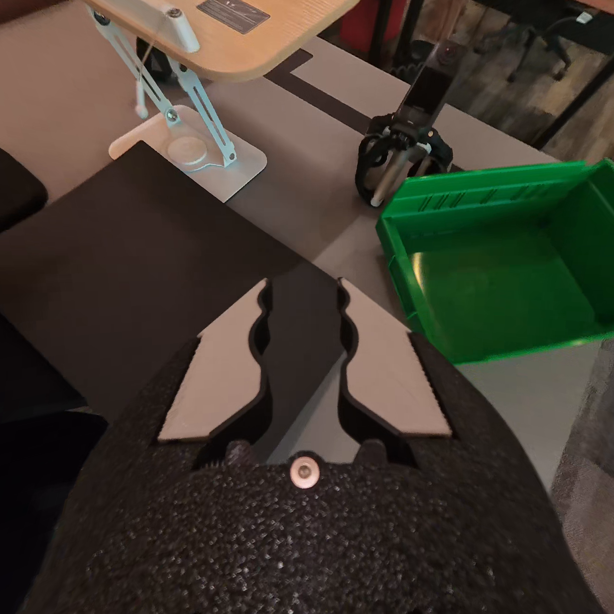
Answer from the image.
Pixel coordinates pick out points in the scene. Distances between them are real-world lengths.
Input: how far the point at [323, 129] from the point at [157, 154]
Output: ~28.6 cm
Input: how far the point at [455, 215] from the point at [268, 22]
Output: ~31.4 cm
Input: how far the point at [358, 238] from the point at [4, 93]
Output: ~68.1 cm
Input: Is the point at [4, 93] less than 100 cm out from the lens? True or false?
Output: True
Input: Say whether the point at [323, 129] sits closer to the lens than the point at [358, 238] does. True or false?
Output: False
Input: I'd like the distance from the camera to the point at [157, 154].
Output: ~40.1 cm
